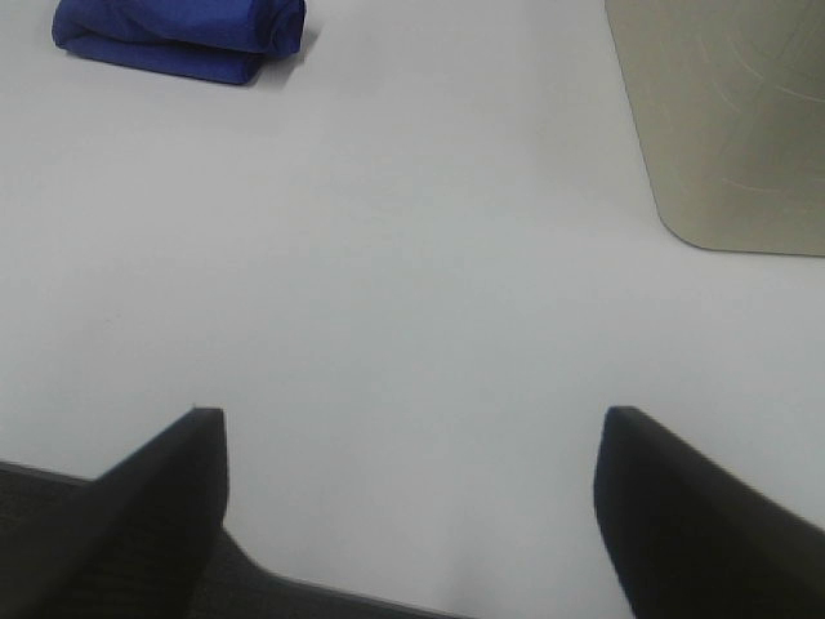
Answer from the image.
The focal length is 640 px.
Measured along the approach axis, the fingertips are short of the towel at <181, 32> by 372 millimeters.
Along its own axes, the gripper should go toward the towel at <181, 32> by 148 millimeters left and 76 millimeters up.
